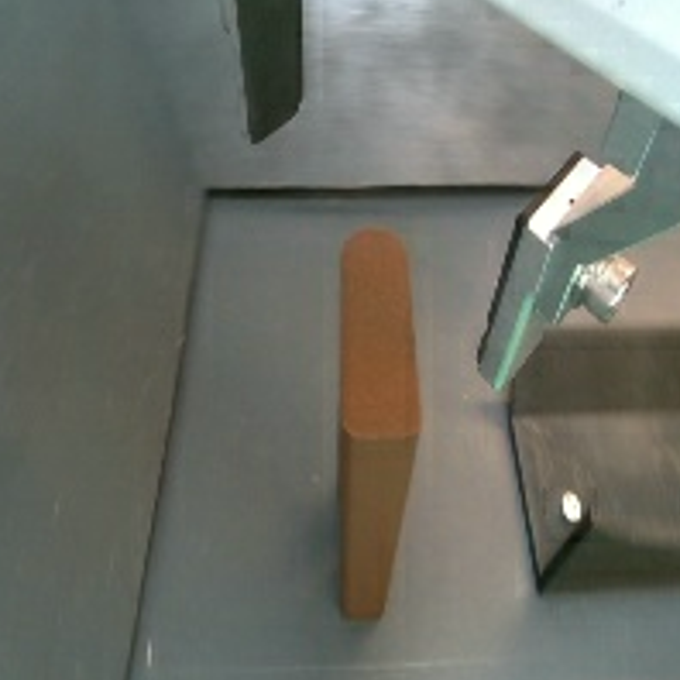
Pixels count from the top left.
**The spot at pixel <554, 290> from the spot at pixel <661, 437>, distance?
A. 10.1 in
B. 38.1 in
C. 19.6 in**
A.

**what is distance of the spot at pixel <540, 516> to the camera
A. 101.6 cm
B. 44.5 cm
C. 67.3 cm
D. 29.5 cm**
D.

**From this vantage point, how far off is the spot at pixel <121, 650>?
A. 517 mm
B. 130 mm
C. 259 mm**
C.

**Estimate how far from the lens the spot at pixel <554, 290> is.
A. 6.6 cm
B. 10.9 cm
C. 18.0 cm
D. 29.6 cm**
B.

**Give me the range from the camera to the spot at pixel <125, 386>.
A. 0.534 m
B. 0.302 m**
B.

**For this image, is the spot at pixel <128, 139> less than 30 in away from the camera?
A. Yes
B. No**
A.

